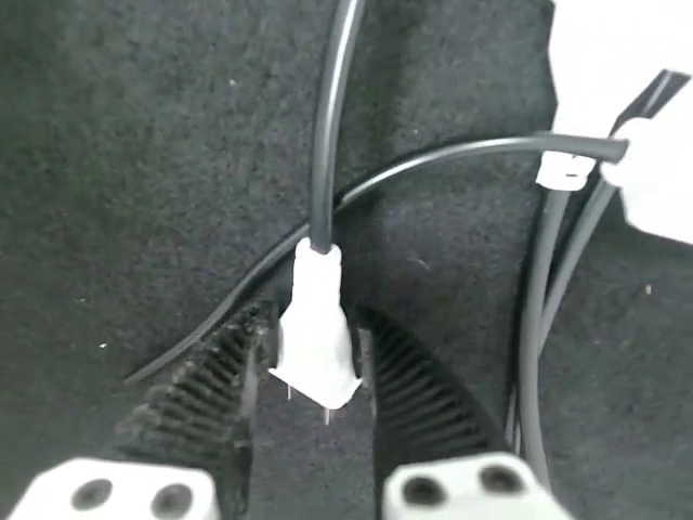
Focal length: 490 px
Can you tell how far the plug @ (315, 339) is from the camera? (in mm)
113 millimetres

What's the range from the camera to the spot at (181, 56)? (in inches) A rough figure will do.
4 inches

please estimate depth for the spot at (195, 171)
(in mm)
106 millimetres

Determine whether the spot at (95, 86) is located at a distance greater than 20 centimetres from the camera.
no

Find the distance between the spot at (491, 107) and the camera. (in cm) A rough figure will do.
10 centimetres

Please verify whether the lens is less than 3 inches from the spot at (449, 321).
no

